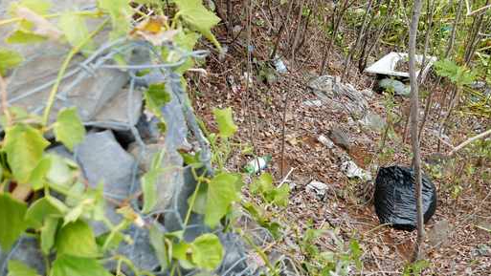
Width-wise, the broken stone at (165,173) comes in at thirteen centimetres.
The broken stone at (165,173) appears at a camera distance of two hundred seventy-six centimetres.
